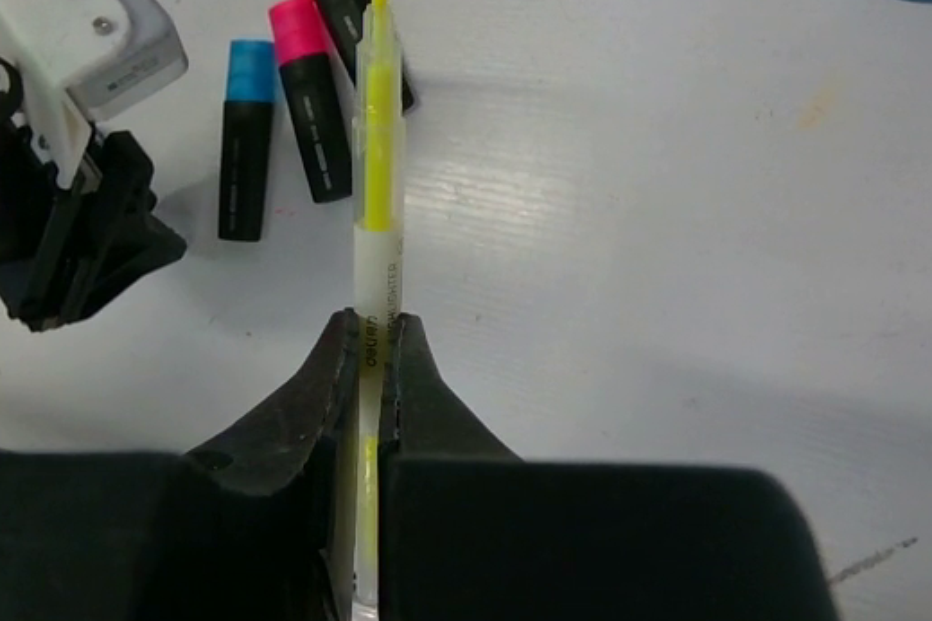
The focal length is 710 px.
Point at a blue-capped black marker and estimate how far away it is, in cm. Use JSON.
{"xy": [248, 112], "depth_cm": 36.2}
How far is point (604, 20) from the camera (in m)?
0.320
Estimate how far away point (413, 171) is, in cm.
34.8
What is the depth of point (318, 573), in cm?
6.3
